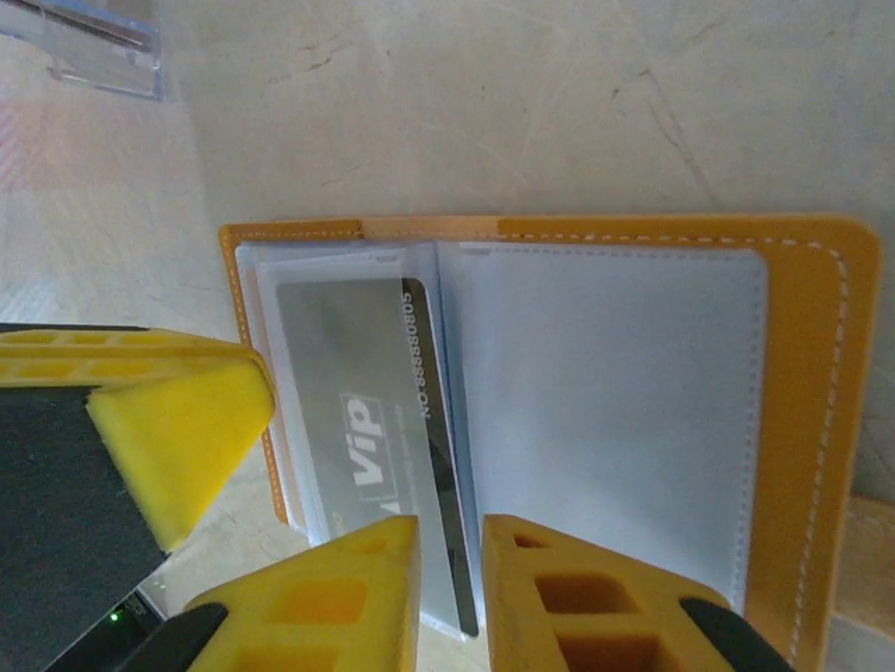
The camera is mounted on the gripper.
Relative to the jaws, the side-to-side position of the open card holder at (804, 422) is 2.1 in to the right.
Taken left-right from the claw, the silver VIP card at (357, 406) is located 0.9 in to the left.
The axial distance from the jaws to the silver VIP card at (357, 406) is 1.9 in.
